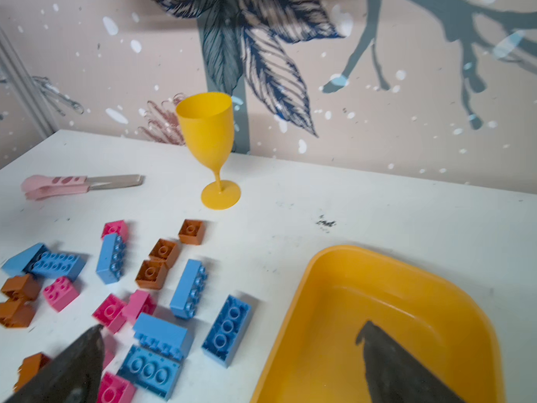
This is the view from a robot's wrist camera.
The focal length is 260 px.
For horizontal centring in the image, the pink square studded plastic brick at pixel (116, 227) has to move to the right.
To line up with the gripper, the pink lego at pixel (59, 293) should be shifted sideways, as seen in the image, to the right.
Looking at the image, the pink lego at pixel (59, 293) is positioned relative to the pink square studded plastic brick at pixel (116, 227) in this vertical direction: down.
